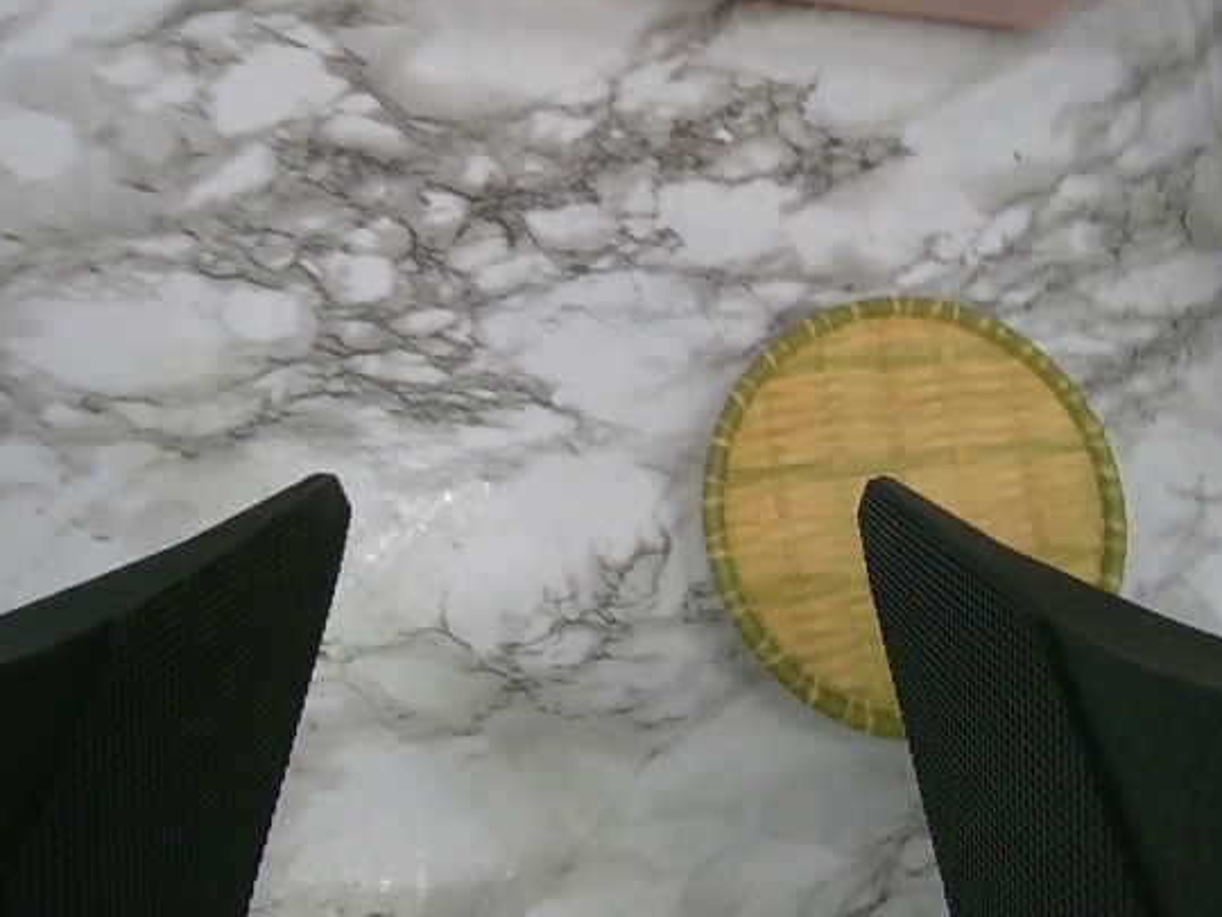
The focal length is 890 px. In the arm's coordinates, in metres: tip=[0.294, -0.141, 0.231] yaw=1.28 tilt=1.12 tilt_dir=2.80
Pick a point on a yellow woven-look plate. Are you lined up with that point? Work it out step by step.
Yellow woven-look plate: pixel (917, 390)
Spot straight below the gripper: (572, 559)
Gap right in the image ≈ 0.146 m
Gap up in the image ≈ 0.070 m
Image right, in the arm's axes = (cos(yaw), sin(yaw)) = (cos(1.28), sin(1.28)) = (0.287, 0.958)
Image up, in the arm's axes = (-sin(yaw), cos(yaw)) = (-0.958, 0.287)
Move = gap right × image right + gap up × image up = 0.146 × (0.287, 0.958) + 0.070 × (-0.958, 0.287) = (-0.025, 0.160) m
Goal = tip + move = (0.294, -0.141) + (-0.025, 0.160) = (0.269, 0.019) m
Distance to move = √((-0.025)² + 0.160²) = 0.162 m
Lined up (within 0.02 m)? 0.162 ≥ 0.02, so no
